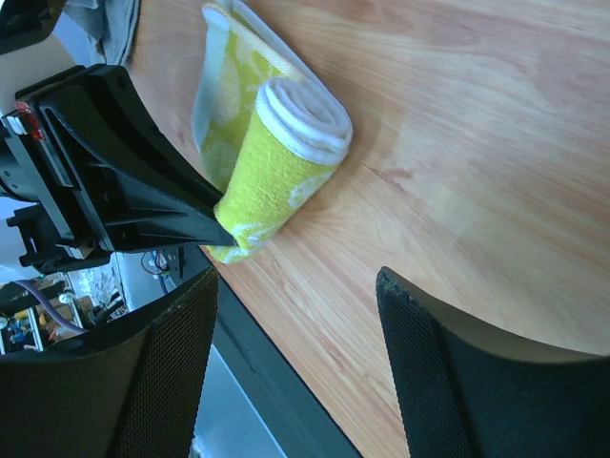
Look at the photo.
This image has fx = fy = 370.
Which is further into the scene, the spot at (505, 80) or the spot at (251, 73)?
the spot at (251, 73)
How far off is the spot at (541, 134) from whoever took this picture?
0.118 meters
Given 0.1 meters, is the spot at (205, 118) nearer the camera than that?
nope
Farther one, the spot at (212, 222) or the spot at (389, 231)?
the spot at (212, 222)
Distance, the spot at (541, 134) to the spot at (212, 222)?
0.168 meters
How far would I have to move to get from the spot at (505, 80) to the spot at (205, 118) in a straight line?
0.198 meters
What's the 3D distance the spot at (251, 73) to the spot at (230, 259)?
0.115 meters
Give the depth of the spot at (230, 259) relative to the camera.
0.243 meters
